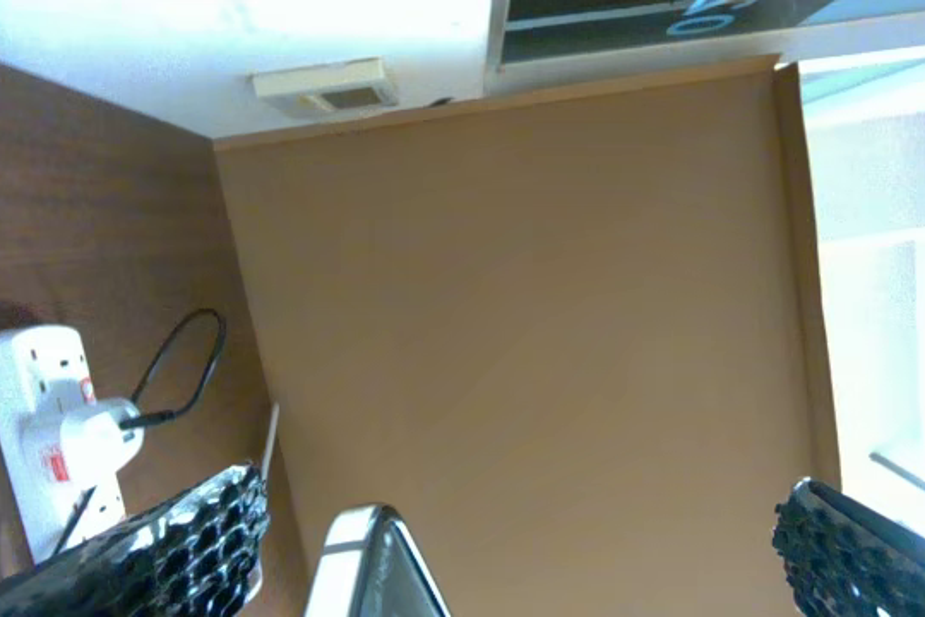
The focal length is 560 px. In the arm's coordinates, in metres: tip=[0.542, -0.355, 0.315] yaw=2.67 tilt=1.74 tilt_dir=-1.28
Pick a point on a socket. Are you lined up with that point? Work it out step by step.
Socket: at (36, 360)
Going straight down, the gripper lands: left of the picture
Offset right in the picture ≈ -0.154 m (measured in the arm's xy plane; from this camera angle, the point appears right of the landing spot)
Offset up in the picture ≈ 0.251 m
Picture right, in the arm's axes = (cos(yaw), sin(yaw)) = (cos(2.67), sin(2.67)) = (-0.891, 0.454)
Picture up, in the arm's axes = (-sin(yaw), cos(yaw)) = (-0.454, -0.891)
Move = offset right * picture right + offset up * picture up = -0.154 * (-0.891, 0.454) + 0.251 * (-0.454, -0.891) = (0.023, -0.294) m
Target = tip + move = (0.542, -0.355) + (0.023, -0.294) = (0.565, -0.649) m
Distance to move = sqrt(0.023^2 + (-0.294)^2) = 0.295 m
Lined up (within 0.02 m)? 0.295 >= 0.02, so no
